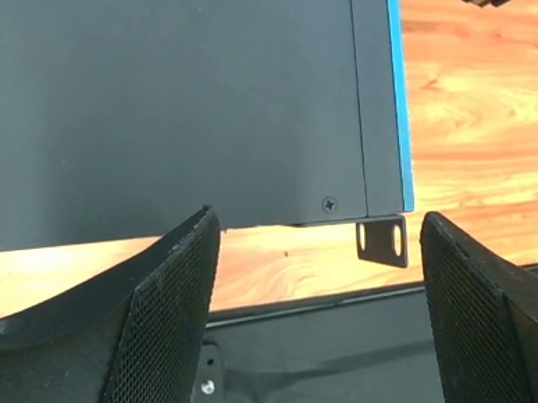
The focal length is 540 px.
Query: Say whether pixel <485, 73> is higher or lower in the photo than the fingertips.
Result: higher
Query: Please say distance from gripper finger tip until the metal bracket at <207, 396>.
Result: 39.1 cm
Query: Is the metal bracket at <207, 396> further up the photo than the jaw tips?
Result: no
